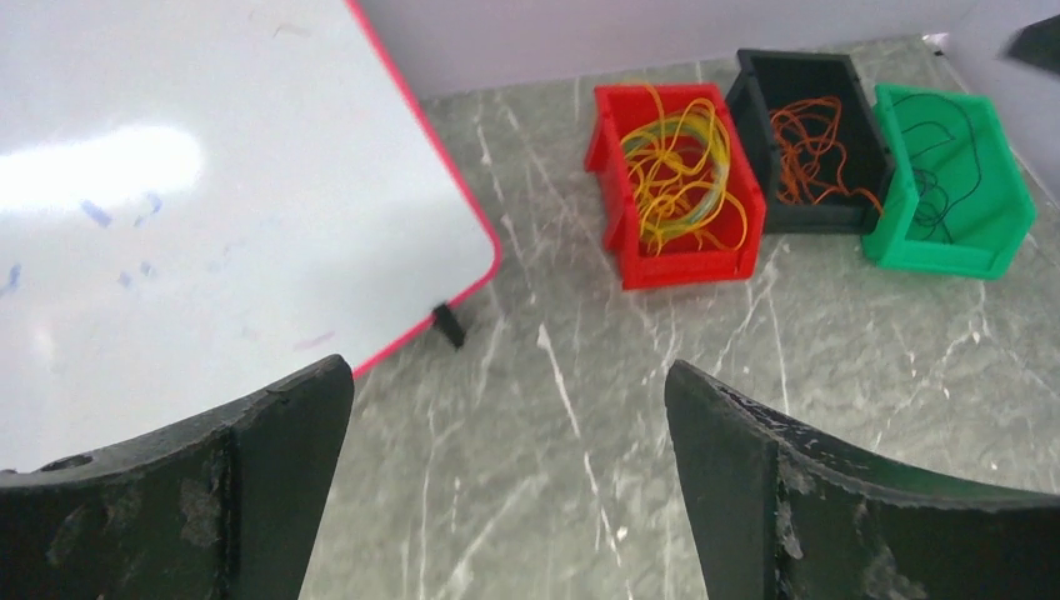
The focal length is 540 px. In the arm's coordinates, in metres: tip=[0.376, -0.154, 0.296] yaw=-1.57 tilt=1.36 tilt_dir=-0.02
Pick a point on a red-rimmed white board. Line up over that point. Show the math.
Red-rimmed white board: pixel (244, 228)
Where the gripper would land: (476, 498)
Gap right in the picture: about -0.163 m
Gap up in the picture: about 0.148 m
Picture right, in the arm's axes = (cos(yaw), sin(yaw)) = (cos(-1.57), sin(-1.57)) = (0.001, -1.000)
Picture up, in the arm's axes = (-sin(yaw), cos(yaw)) = (1.000, 0.001)
Move = gap right * picture right + gap up * picture up = -0.163 * (0.001, -1.000) + 0.148 * (1.000, 0.001) = (0.148, 0.163) m
Target = tip + move = (0.376, -0.154) + (0.148, 0.163) = (0.524, 0.009) m
Distance to move = sqrt(0.148^2 + 0.163^2) = 0.220 m
Lined up already (within 0.02 m)? 0.220 >= 0.02, so no
